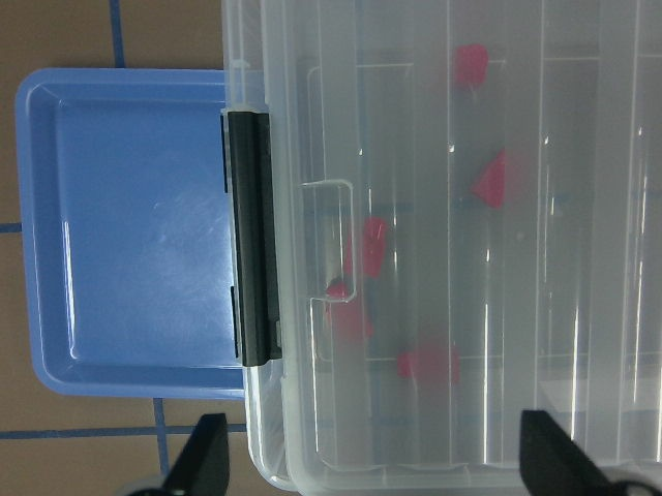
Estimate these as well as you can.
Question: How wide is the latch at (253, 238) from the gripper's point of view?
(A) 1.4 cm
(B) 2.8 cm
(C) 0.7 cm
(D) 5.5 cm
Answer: (B) 2.8 cm

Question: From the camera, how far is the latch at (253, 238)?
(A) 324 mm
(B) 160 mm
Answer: (A) 324 mm

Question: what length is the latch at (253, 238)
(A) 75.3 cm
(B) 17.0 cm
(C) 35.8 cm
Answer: (B) 17.0 cm

